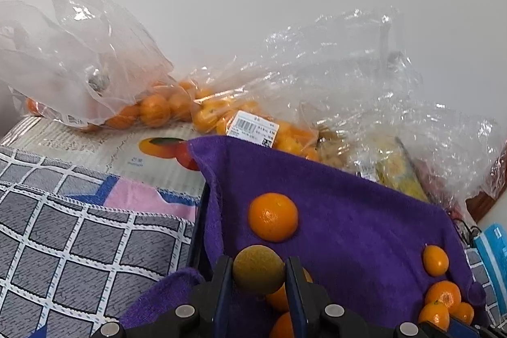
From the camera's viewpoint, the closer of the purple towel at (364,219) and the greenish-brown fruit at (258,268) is the greenish-brown fruit.
